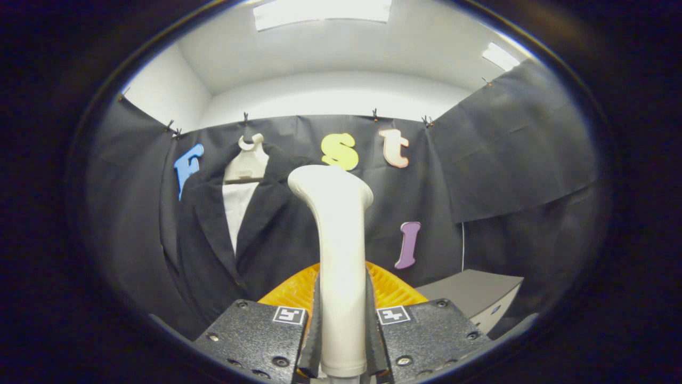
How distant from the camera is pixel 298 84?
141.6 cm

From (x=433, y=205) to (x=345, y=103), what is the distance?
97.0 cm

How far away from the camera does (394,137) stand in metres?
0.961

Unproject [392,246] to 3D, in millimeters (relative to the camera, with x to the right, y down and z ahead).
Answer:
(243, 312, 837)

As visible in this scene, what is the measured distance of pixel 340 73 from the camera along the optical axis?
4.730 ft

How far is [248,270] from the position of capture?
24.9 cm

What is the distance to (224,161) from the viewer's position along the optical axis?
0.330 meters

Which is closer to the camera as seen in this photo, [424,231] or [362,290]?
[362,290]

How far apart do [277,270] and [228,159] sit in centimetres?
31.1

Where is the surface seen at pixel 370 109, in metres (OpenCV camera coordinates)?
(0.166, -0.668, 1.037)

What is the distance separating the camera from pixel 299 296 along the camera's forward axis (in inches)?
3.27

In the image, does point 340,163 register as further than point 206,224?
Yes

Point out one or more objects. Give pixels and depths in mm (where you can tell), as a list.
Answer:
- orange ribbed basket (391, 288): 93 mm
- white shirt (237, 210): 298 mm
- dark jacket (224, 240): 262 mm
- pale hanger (248, 160)
- white garment steamer (339, 250): 113 mm

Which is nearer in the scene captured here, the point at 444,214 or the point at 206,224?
the point at 206,224

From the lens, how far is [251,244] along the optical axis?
26.3cm

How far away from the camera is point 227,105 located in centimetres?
127.9

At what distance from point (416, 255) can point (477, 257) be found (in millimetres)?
412

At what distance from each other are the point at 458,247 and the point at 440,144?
76.7 cm
